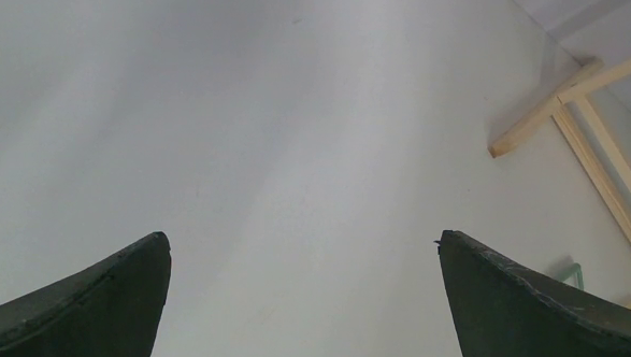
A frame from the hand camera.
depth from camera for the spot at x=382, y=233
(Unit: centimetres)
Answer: 35 centimetres.
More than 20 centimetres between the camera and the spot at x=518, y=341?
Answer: No.
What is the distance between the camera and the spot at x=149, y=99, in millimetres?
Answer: 287 millimetres.
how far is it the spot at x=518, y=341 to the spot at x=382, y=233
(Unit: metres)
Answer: 0.26 metres.
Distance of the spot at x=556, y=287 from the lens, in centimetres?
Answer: 10 centimetres.
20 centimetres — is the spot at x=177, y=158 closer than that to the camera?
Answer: No.
